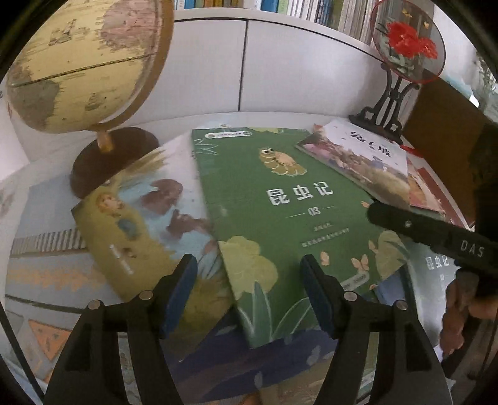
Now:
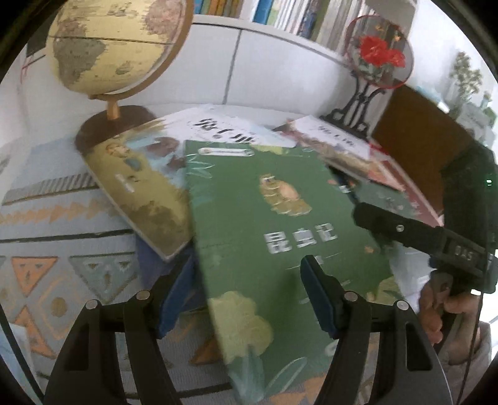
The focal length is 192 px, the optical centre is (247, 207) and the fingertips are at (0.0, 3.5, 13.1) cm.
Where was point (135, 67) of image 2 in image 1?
[109, 96]
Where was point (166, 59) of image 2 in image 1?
[149, 75]
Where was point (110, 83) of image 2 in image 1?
[86, 121]
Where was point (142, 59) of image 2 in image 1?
[114, 85]
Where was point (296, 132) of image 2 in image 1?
[329, 144]
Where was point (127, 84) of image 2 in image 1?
[109, 113]
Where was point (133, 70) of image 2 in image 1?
[107, 100]
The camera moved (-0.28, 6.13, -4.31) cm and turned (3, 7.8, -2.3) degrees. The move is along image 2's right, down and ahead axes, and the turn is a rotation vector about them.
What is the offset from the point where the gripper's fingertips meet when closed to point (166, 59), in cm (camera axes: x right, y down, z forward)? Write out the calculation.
Match in image 1: (149, 75)
Lens distortion: too large to triangulate
Depth by eye ≈ 16.2 cm
Right of the camera ≈ -9.6 cm
Down from the camera ≈ -17.8 cm
From the fingertips = (right, down, depth) - fingertips = (-9.6, -17.8, 16.2) - (0.0, 3.5, 13.1) = (-9.6, -21.3, 3.1) cm
Is that point where the fingertips would close? no
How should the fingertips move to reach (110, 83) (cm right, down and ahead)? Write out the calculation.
Match in image 1: (86, 121)
Lens distortion: significant, but it mostly cancels in the depth
Corrected for the turn = (86, 121) rotated by (-3, -7.8, 2.3) degrees = (44, 115)
Shift in x = 44 - 110 = -66 px
Pixels from centre = 44 - 247 = -203 px
Depth = (focal length × move right - pixels from centre × move ahead) / shift = (192 × (-0.28) - (-203) × (-4.31)) / (-66) = (-53.76 - 874.93) / (-66) = -928.69 / (-66) = 14.1 cm
Right of the camera ≈ -15.6 cm
Down from the camera ≈ -14.1 cm
From the fingertips = (right, down, depth) - fingertips = (-15.6, -14.1, 14.1) - (0.0, 3.5, 13.1) = (-15.6, -17.6, 1.0) cm
Is that point where the fingertips would close? no
